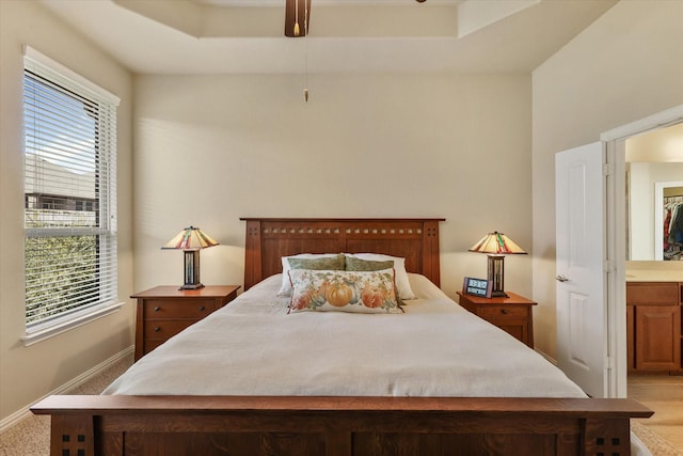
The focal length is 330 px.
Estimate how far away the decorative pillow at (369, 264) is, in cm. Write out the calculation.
Endpoints: (345, 263), (394, 266)
Physical size ≈ 39.2 cm
Apparent size = √((394 - 345)² + (266 - 263)²) = 49 px
Depth = focal length × physical size / apparent size = 330 × 39.2 / 49 = 264.0 cm
